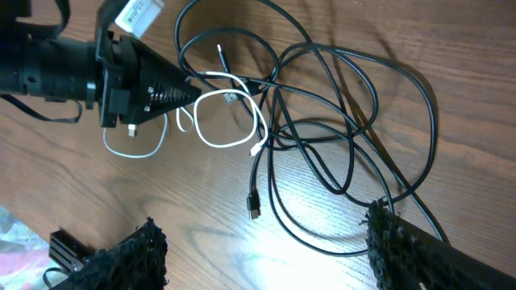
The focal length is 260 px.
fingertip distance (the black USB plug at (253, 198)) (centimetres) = 26.1
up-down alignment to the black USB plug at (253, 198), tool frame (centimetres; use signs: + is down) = 14.2
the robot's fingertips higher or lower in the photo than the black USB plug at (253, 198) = lower
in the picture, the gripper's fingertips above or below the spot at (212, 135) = below
